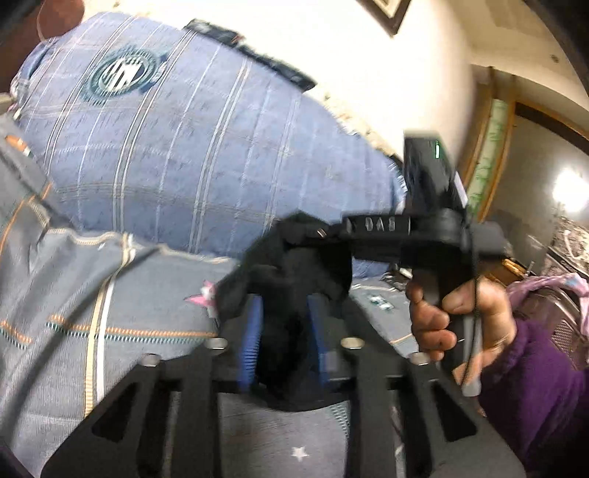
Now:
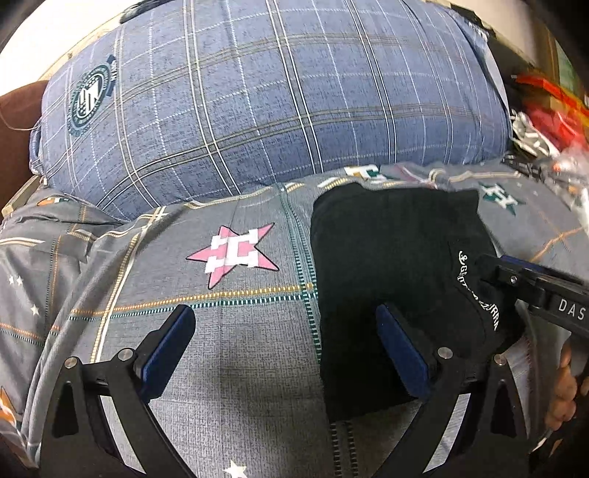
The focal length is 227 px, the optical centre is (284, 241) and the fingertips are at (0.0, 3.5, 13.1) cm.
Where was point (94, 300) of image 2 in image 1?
[75, 312]
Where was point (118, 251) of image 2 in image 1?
[106, 266]
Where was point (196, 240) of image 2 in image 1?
[185, 285]
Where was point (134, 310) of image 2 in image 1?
[137, 336]
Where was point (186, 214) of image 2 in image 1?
[159, 256]
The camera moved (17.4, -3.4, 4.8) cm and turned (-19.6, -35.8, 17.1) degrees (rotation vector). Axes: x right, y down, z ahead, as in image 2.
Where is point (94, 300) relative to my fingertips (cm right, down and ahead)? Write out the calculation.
Same point in image 1: (75, 312)
Lens distortion: too large to triangulate
Depth by eye: about 20.1 cm
Right of the camera: about -23.6 cm
Down from the camera: about 7.4 cm
Offset = (right, down, depth) - fingertips = (-23.6, 7.4, 20.1) - (0.0, 3.5, 13.1) = (-23.6, 3.9, 7.0) cm
If I closed now, would that point be between the fingertips? no
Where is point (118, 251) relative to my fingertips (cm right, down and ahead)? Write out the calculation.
Same point in image 1: (106, 266)
Lens distortion: large, but it has little effect on this depth
With the camera's turn undone = (106, 266) rotated by (19.6, 35.8, -17.1) degrees = (275, 211)
Parallax in x = 275 - 118 = 157 px
Pixels from centre = 275 - 284 = -9 px
Depth = (focal length * move right - pixels from centre * move ahead) / parallax = (227 * 17.4 - (-9) * 4.8) / 157 = (3949.8 - (-43.2)) / 157 = 3993 / 157 = 25.4 cm
Right of the camera: about -23.0 cm
Down from the camera: about 1.5 cm
Offset = (right, down, depth) - fingertips = (-23.0, 1.5, 25.4) - (0.0, 3.5, 13.1) = (-23.0, -2.0, 12.3) cm
If I closed now, would that point be between the fingertips? no
